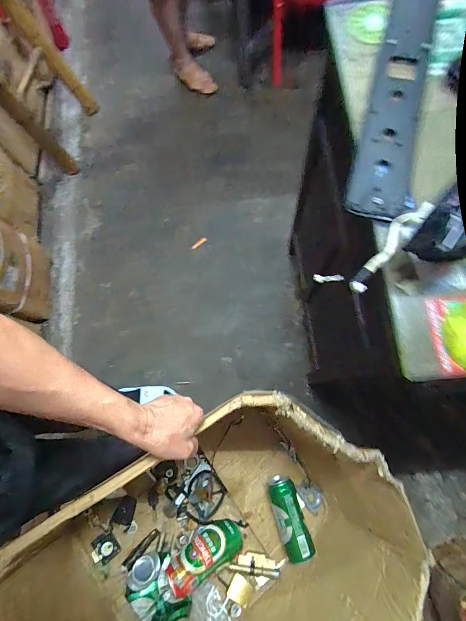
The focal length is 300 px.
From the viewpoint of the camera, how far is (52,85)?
171.0cm

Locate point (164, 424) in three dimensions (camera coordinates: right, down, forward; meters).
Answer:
(-0.085, 0.142, 0.374)

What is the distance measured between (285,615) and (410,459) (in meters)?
0.765

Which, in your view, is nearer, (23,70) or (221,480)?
(221,480)

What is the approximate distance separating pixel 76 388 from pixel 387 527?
577 millimetres

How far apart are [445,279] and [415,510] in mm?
993

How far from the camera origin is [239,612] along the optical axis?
0.598 meters

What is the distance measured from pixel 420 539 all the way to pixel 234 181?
1.571 meters

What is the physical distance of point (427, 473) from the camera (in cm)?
103.6

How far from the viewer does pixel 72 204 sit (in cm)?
145.8

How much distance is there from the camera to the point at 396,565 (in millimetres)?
475

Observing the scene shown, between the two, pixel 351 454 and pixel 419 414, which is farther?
pixel 419 414

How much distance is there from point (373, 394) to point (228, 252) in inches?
33.33

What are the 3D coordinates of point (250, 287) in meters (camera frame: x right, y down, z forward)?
(0.075, -0.093, 1.267)

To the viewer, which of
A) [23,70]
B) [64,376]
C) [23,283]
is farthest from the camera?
[23,70]

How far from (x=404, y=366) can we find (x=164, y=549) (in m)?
0.632

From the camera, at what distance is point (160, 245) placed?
139.2cm

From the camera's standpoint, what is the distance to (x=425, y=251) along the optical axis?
1.063ft

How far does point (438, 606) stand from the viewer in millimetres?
863

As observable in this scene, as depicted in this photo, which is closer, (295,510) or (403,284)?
(403,284)

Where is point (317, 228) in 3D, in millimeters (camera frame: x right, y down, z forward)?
(330, -318, 1182)

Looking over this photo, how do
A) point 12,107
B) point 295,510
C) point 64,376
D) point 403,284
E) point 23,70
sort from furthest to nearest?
point 23,70
point 12,107
point 295,510
point 403,284
point 64,376

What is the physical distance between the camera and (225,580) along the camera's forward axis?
635mm
